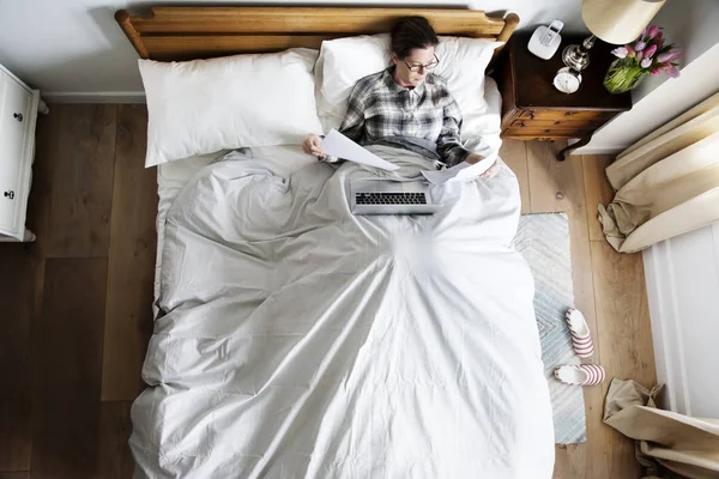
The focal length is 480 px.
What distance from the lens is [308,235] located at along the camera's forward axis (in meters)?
1.40

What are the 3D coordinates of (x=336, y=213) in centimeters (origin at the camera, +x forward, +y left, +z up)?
(139, 7, 7)

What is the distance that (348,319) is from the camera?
1.25m

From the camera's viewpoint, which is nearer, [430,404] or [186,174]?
[430,404]

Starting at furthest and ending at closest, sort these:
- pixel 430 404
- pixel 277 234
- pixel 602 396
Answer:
1. pixel 602 396
2. pixel 277 234
3. pixel 430 404

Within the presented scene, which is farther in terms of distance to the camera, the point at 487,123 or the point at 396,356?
the point at 487,123

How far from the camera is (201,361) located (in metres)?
1.29

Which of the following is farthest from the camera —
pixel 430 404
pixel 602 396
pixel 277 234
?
pixel 602 396

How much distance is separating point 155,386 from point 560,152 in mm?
1745

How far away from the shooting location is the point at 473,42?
161cm

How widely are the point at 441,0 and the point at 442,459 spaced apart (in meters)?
1.36

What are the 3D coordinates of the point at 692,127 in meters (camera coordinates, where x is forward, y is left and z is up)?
(1.66, -1.14, 0.39)

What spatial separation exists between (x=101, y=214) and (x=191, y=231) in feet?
2.01

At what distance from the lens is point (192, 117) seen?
152 cm

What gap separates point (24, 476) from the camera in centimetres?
164

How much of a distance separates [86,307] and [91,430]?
43cm

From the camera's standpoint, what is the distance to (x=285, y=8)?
1.50 metres

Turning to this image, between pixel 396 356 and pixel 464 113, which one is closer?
pixel 396 356

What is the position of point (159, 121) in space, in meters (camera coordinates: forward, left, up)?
(1.53, 0.63, 0.37)

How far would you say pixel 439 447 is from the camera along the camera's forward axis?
1.22 m

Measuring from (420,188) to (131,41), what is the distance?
3.38 ft

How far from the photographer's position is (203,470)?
3.87ft

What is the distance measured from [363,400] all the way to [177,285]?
62cm
